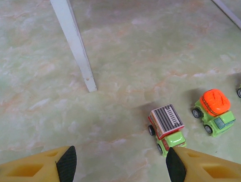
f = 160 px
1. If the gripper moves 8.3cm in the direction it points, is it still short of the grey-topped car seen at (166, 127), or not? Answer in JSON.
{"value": false}
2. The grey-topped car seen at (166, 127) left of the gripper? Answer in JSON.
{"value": false}
